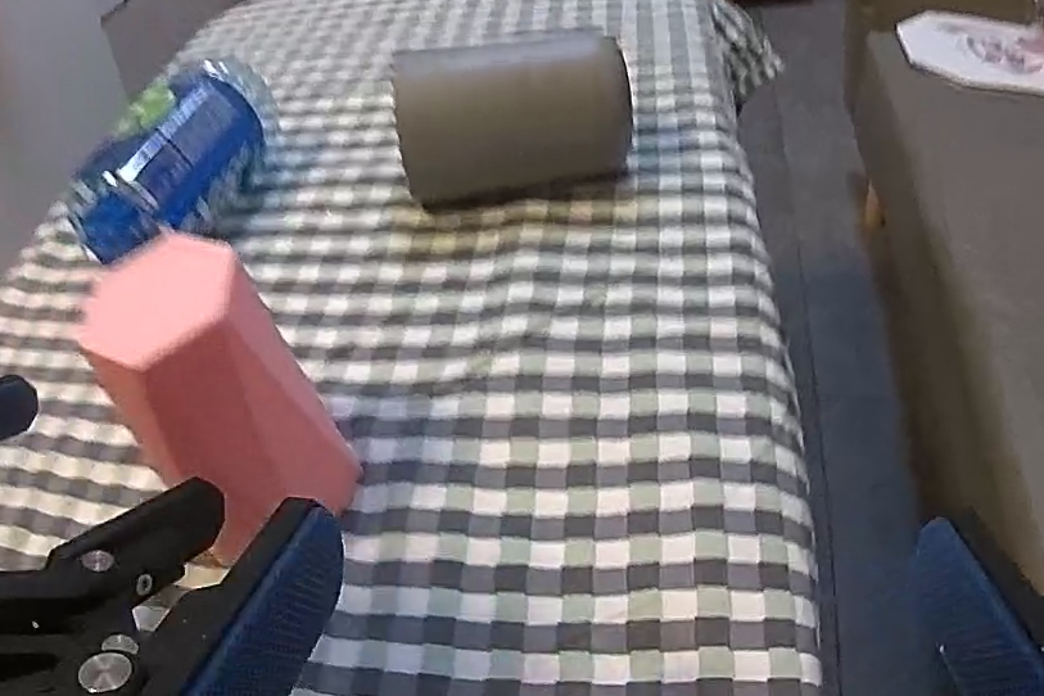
### In a left-to-right mirrored copy of this picture, which half holds the pink hexagonal cup: right or left?
right

### Sweeping your eyes across from the left edge, would the pink hexagonal cup be seen before or after the midpoint?
before

### Which would a lidar pulse from the camera bounce back from later: the pink hexagonal cup or the grey cylinder located at column 522, row 116?
the grey cylinder

### With two side-by-side cameras at this spot, which would have the bigger pixel offset between views: the pink hexagonal cup or the grey cylinder located at column 522, row 116?
the pink hexagonal cup

